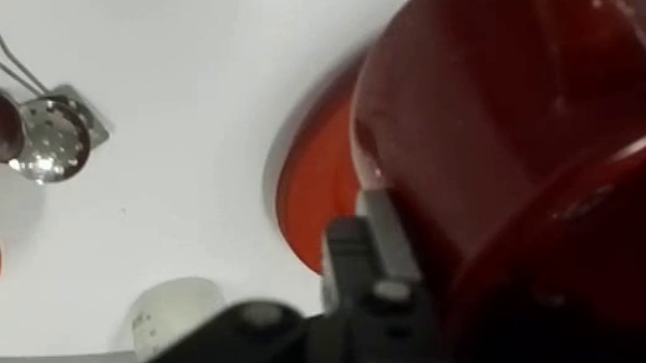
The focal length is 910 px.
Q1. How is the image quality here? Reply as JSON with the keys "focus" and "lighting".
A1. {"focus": "soft and somewhat blurry", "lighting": "bright on the white surface, dark at the lower right"}

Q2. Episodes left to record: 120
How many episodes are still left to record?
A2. There are 120 episodes left to record.

Q3. Quick one: depth of the point at x=498, y=75, in cm?
A3. Somewhere near 15 cm.

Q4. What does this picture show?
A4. A dark robotic gripper is next to a large, shiny dark red object over a white surface, with an orange-red round item, a perforated metal strainer or ladle and a whitish cup-like object also in view.

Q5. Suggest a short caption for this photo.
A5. Gripper beside glossy red object

